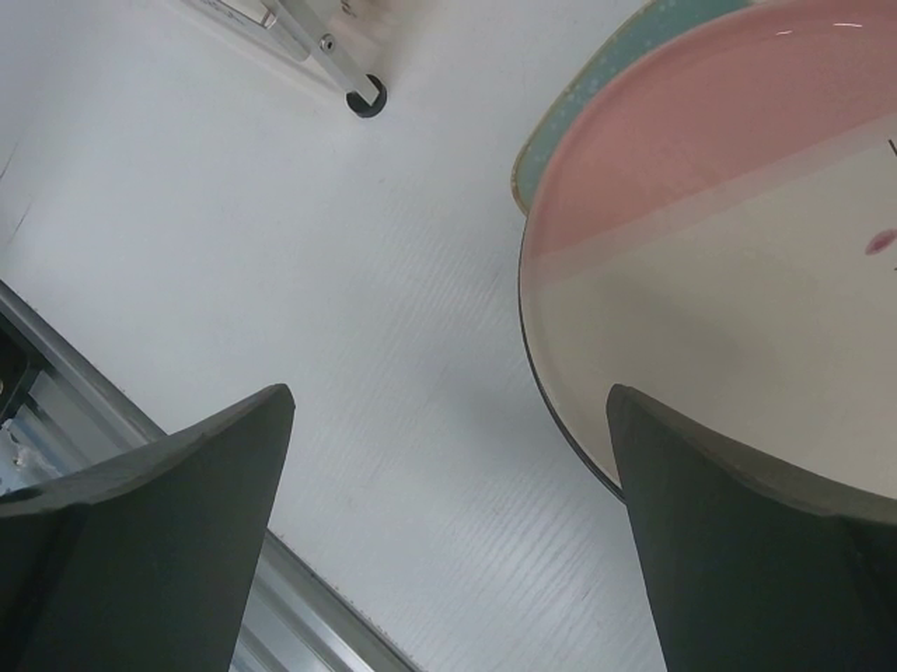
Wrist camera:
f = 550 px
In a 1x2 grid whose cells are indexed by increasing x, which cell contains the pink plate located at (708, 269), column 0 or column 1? column 1
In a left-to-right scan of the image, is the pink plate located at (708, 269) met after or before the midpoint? after
